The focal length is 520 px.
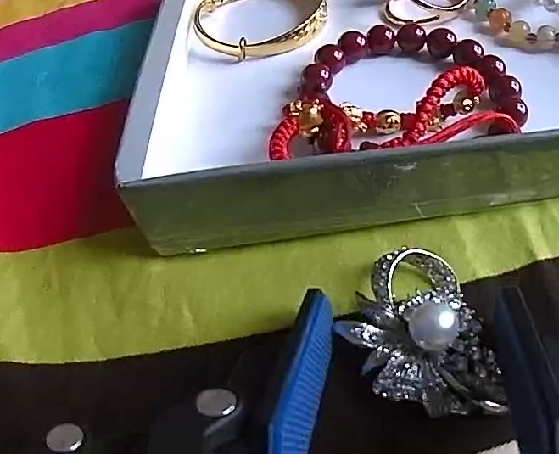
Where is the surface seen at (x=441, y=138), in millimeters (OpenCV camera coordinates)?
(44, -24, 136)

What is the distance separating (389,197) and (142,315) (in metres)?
0.076

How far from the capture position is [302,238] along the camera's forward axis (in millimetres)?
149

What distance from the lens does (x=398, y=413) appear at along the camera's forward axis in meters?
0.115

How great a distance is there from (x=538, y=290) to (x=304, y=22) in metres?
0.137

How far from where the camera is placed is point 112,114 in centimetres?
20.1

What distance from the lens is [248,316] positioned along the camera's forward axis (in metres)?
0.138

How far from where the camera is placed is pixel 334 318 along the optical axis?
0.133 m

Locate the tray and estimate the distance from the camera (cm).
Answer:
[416, 195], 13.3 cm

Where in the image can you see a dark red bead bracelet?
(416, 66)

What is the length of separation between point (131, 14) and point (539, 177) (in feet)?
0.704

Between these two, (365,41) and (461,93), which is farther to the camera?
(365,41)

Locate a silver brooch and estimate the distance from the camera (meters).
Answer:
[424, 342], 0.115 meters

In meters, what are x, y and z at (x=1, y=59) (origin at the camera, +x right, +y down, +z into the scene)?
(-0.159, -0.084, 0.250)

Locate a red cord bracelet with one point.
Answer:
(399, 119)

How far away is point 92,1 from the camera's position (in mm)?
271

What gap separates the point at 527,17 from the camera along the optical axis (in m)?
0.196

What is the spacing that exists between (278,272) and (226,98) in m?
0.076

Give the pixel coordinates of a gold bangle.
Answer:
[261, 15]

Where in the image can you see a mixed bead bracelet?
[534, 15]

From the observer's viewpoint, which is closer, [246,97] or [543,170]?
[543,170]

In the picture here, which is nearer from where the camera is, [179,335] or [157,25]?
[179,335]

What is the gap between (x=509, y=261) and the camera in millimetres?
133
